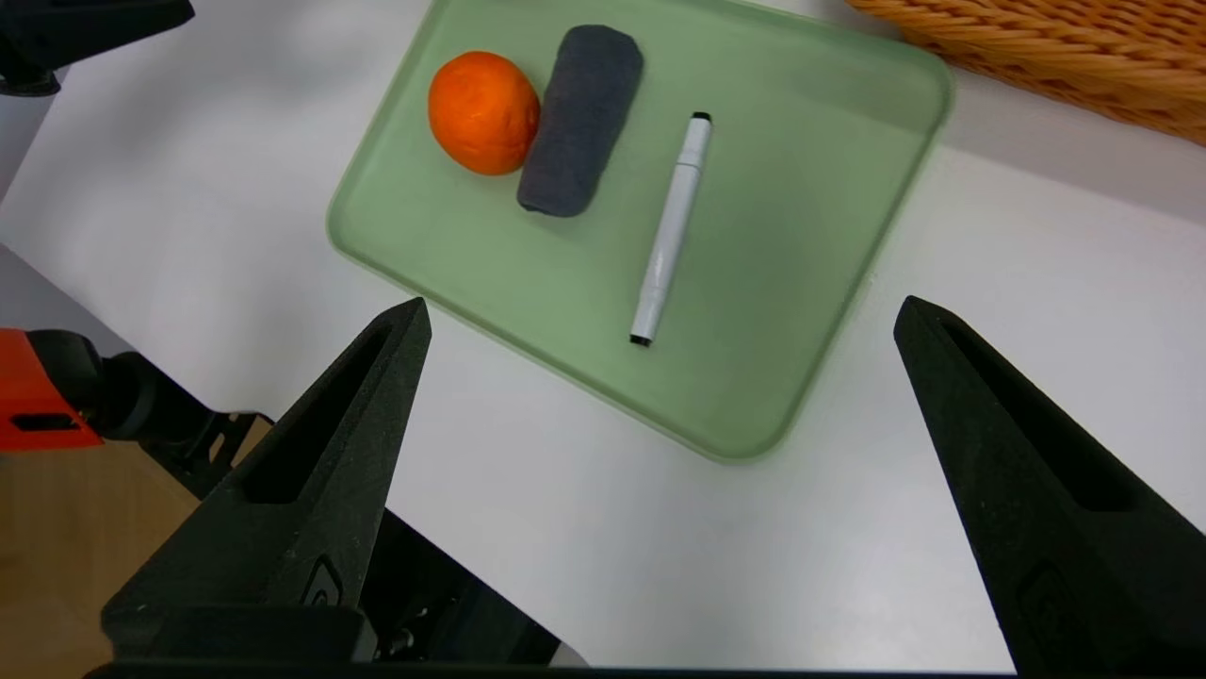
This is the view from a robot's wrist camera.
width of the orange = 7.0 centimeters.
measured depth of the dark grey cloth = 37.7 centimeters.
